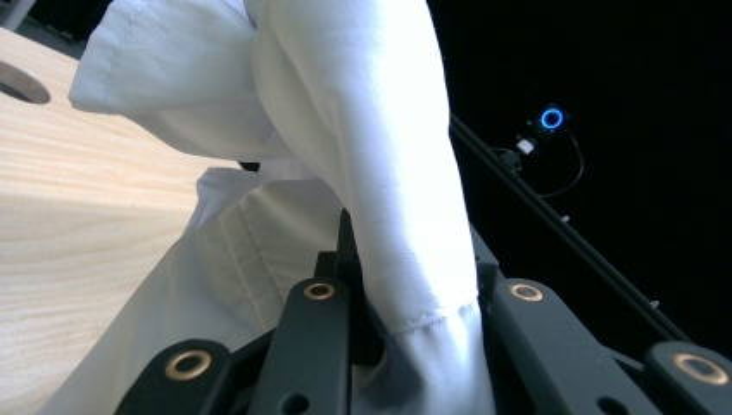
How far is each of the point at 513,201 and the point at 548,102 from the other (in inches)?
12.54

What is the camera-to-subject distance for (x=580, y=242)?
1004 mm

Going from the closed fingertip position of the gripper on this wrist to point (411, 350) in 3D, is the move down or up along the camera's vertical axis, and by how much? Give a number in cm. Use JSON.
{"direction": "down", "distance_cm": 1.9}

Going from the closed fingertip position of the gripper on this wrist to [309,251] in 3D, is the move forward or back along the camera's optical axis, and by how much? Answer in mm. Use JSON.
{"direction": "forward", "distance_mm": 25}

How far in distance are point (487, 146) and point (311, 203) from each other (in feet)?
3.53

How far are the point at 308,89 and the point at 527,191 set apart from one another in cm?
108.7

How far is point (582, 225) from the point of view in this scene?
1050 millimetres

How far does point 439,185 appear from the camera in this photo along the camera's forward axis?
0.07 m

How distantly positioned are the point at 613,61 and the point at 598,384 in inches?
51.15

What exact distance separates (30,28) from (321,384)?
2.53 metres

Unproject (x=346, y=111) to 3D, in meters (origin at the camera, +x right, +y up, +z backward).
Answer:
(-0.004, 0.019, -0.073)

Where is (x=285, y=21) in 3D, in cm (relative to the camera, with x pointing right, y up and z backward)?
(-1.8, 4.1, -8.2)

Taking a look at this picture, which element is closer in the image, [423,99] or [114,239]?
[423,99]

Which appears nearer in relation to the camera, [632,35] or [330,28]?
[330,28]

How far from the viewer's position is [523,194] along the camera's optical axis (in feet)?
3.50

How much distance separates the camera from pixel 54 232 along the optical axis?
0.22m

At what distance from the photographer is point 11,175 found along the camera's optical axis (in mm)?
223

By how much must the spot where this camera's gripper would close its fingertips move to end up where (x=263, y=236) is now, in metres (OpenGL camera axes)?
(-0.051, -0.004, -0.036)

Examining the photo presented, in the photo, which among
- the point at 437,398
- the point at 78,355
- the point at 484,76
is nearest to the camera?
the point at 437,398

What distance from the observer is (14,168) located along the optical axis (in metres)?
0.23

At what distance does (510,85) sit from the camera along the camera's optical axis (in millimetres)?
1155

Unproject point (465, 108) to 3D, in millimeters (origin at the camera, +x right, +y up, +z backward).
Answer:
(318, 319, -1199)

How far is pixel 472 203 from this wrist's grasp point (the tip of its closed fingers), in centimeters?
107.2

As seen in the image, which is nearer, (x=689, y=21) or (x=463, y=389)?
(x=463, y=389)

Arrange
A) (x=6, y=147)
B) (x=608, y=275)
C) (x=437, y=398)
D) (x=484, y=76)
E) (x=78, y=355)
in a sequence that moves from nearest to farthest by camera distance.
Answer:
(x=437, y=398) → (x=78, y=355) → (x=6, y=147) → (x=608, y=275) → (x=484, y=76)

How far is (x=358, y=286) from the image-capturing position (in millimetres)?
82

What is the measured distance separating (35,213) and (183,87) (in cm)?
16.6
